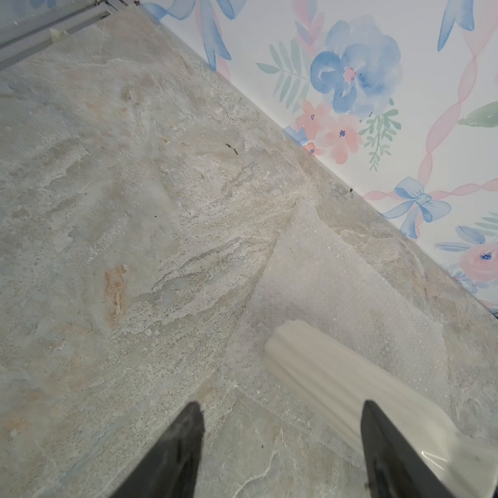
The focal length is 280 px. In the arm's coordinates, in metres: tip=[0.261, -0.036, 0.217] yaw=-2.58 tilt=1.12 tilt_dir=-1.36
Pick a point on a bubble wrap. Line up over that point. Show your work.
Bubble wrap: at (320, 286)
Where the gripper would land: (144, 424)
Offset right in the picture: about 0.215 m
Offset up in the picture: about 0.176 m
Picture right, in the arm's axes = (cos(yaw), sin(yaw)) = (cos(-2.58), sin(-2.58)) = (-0.846, -0.533)
Picture up, in the arm's axes = (-sin(yaw), cos(yaw)) = (0.533, -0.846)
Move = offset right * picture right + offset up * picture up = 0.215 * (-0.846, -0.533) + 0.176 * (0.533, -0.846) = (-0.088, -0.263) m
Goal = tip + move = (0.261, -0.036) + (-0.088, -0.263) = (0.173, -0.299) m
Distance to move = sqrt((-0.088)^2 + (-0.263)^2) = 0.277 m
Lined up already (within 0.02 m)? 0.277 >= 0.02, so no
